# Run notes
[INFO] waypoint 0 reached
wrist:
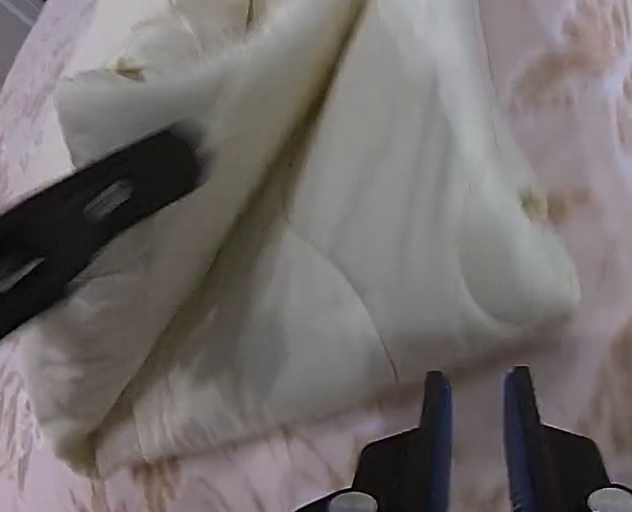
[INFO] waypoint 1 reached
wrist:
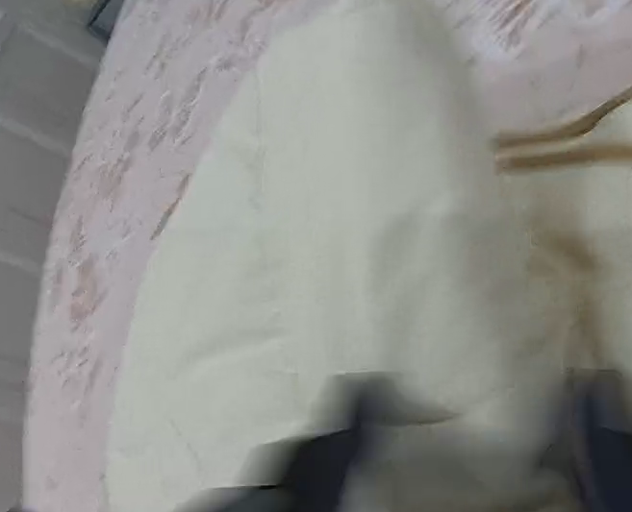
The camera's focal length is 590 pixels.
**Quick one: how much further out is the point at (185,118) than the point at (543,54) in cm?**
35.7 cm

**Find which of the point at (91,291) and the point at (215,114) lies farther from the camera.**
The point at (91,291)

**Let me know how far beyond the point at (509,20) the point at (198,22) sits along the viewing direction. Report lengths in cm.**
43.5 cm

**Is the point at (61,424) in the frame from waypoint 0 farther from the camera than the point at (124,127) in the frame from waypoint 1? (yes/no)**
No

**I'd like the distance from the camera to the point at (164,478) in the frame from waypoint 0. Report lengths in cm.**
30.2 cm

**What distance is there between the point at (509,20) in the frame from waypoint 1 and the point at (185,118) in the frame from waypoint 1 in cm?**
41.1 cm

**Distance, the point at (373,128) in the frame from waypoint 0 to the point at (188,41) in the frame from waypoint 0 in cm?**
7.2 cm

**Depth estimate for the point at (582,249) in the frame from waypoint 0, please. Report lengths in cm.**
20.4 cm

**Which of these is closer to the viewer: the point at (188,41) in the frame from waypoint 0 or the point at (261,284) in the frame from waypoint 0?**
The point at (188,41) in the frame from waypoint 0

